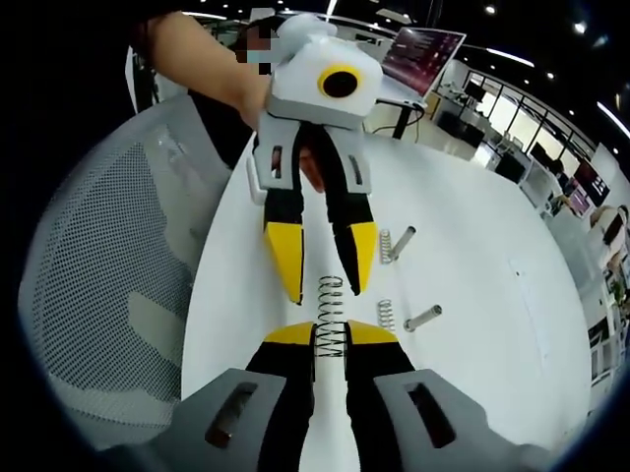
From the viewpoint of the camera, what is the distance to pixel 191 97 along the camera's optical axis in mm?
219

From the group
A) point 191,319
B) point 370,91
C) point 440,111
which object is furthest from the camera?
point 440,111

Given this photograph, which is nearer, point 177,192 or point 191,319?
point 191,319

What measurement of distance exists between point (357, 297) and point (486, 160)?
16.702ft

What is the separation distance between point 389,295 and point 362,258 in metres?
0.129

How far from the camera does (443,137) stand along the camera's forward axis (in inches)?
137.40

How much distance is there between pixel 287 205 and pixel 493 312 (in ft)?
1.149

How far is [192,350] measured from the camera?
0.502ft

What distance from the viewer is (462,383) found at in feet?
0.535

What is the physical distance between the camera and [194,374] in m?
0.137

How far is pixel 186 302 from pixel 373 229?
0.229 meters

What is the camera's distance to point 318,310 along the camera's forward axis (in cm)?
21.2

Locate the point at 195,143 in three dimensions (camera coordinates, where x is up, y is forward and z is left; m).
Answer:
(0.133, 0.247, 0.190)

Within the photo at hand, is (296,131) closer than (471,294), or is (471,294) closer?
(296,131)

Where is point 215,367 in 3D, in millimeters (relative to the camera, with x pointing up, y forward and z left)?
(-130, 149, 104)

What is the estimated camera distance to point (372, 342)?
81 millimetres

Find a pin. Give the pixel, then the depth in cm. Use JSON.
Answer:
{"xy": [424, 317], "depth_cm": 18.2}

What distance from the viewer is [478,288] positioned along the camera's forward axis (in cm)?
26.3
